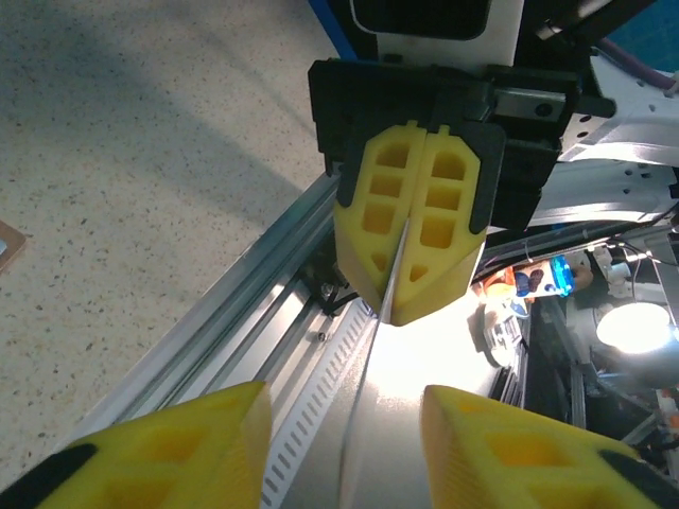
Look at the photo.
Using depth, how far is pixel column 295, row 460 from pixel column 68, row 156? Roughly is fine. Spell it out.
thirty centimetres

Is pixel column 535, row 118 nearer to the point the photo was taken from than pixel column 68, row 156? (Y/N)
Y

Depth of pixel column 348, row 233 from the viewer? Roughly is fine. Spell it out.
thirteen centimetres

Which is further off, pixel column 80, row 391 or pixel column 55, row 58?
pixel column 55, row 58

